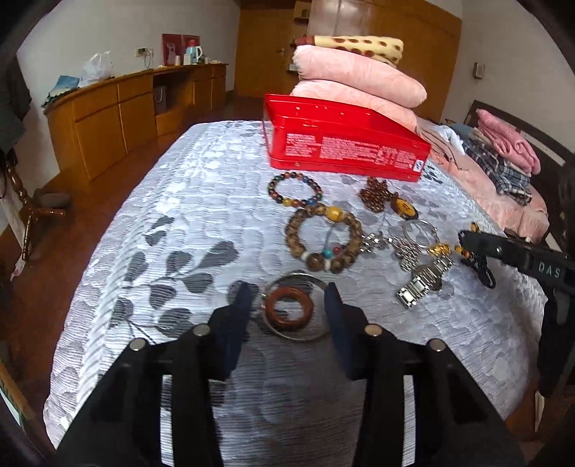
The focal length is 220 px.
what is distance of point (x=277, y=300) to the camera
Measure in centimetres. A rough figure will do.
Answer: ~14cm
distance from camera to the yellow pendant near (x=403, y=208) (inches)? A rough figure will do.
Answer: ~9in
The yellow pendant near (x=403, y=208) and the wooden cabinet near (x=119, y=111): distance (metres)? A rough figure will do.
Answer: ~1.70m
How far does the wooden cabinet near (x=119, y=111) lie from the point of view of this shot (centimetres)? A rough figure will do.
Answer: ~99cm
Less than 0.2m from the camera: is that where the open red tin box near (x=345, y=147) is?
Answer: No
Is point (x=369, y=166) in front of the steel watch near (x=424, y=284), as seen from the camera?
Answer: No
